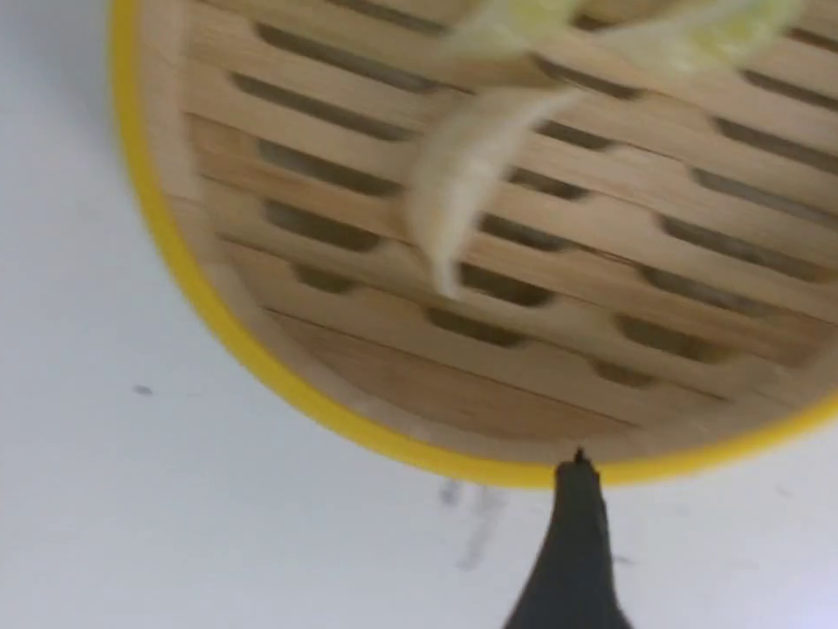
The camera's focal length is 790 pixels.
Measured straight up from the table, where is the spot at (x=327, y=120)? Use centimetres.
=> It's 3.2 centimeters up.
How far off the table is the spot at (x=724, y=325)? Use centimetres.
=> It's 3.3 centimeters up.
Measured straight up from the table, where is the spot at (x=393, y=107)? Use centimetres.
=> It's 3.2 centimeters up.
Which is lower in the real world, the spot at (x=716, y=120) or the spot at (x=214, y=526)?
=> The spot at (x=214, y=526) is lower.
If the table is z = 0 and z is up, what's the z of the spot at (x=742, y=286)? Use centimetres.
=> It's 3.3 centimeters up.
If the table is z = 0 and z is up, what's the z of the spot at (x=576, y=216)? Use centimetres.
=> Its height is 3.3 centimeters.
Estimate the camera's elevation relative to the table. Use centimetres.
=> The camera is at 23.9 centimeters.
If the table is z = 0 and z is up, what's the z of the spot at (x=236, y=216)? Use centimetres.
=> Its height is 3.2 centimeters.
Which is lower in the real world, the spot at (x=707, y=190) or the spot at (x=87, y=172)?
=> The spot at (x=87, y=172) is lower.
